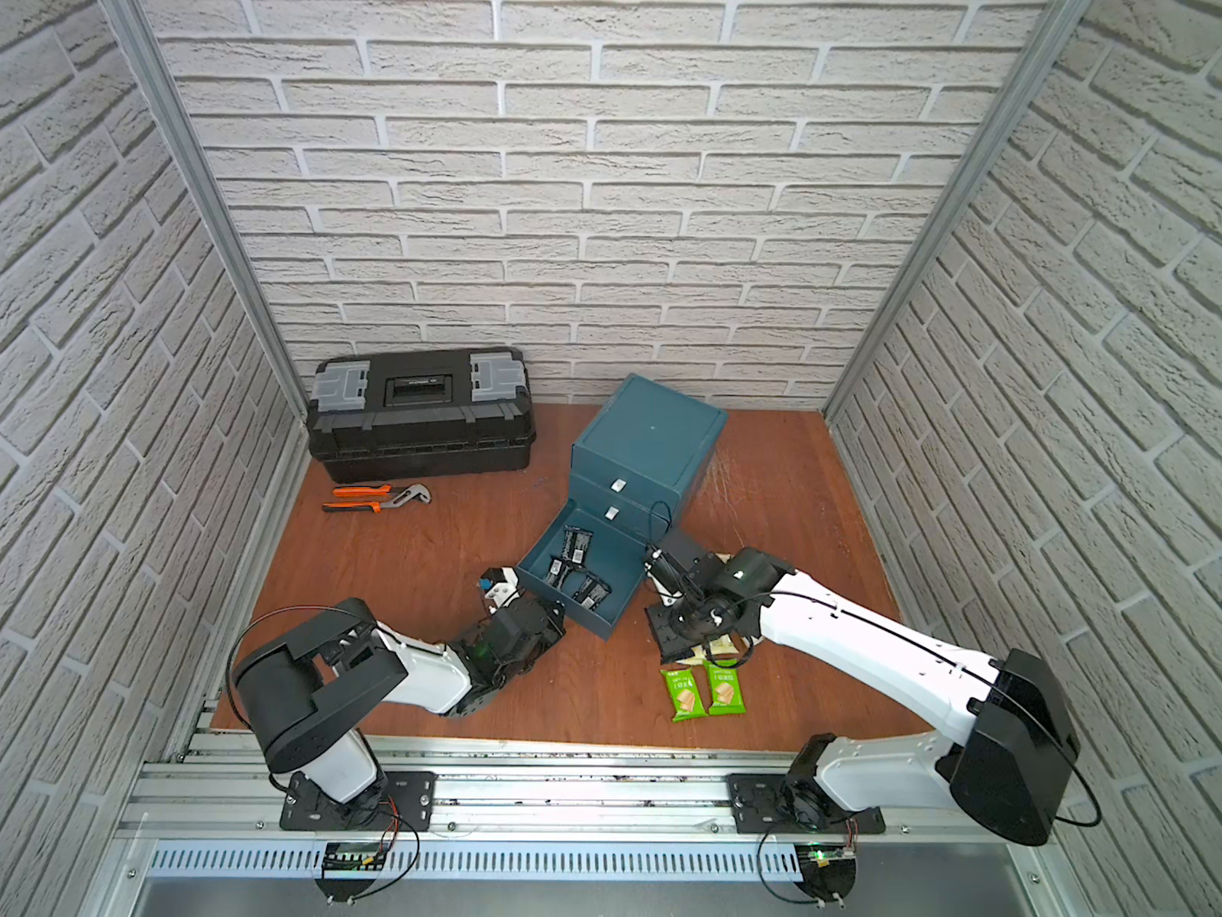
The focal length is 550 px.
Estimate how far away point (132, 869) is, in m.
0.705
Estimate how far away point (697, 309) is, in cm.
108.2
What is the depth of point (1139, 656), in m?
0.622
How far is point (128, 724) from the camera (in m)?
0.752
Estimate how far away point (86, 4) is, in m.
0.667
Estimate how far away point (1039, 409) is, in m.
0.746
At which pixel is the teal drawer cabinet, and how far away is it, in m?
(637, 465), 0.844 m
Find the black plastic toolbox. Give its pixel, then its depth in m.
(408, 414), 0.987 m
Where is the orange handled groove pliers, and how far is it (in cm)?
(386, 495), 107.0 cm
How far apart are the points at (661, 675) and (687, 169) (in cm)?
79.8
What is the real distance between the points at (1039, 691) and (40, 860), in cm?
99.8
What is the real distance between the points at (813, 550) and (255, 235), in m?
1.139
